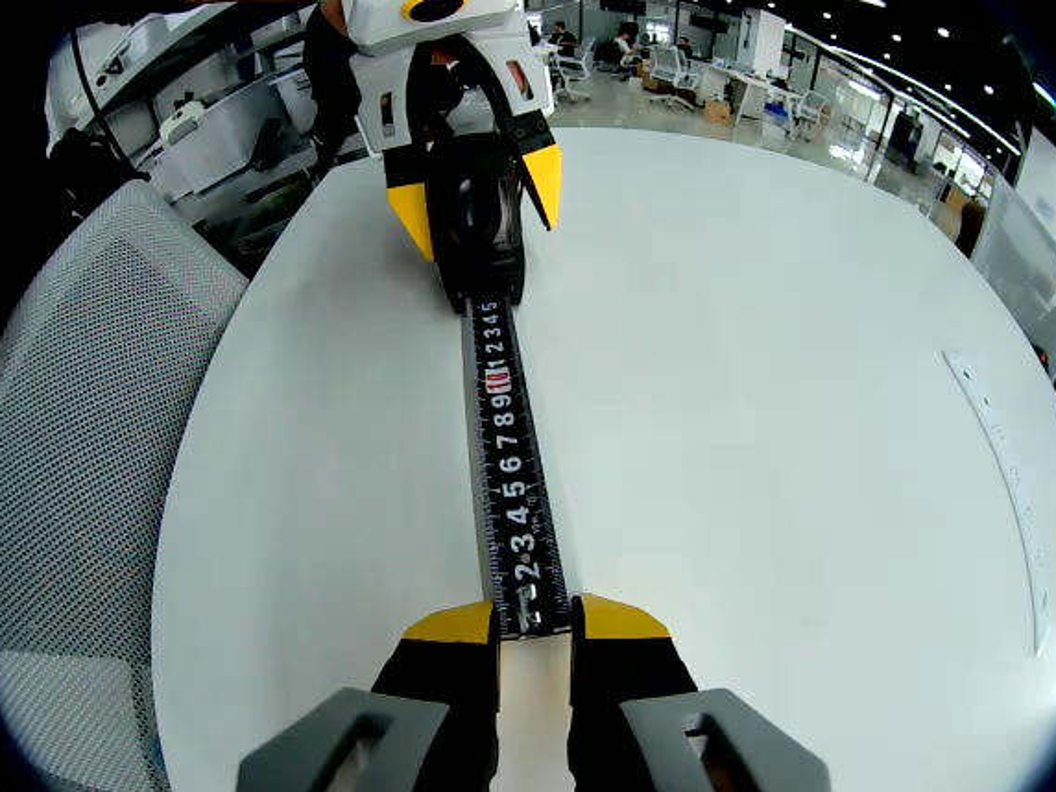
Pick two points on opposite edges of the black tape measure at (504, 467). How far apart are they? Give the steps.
Real span ≈ 2.2 cm
Endpoints: (479, 473), (539, 461)
Apparent span = √((539 − 479)² + (473 − 461)²) = 61 px
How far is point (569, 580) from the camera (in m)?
0.13
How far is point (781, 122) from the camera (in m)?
2.84
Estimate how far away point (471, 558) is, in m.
0.14
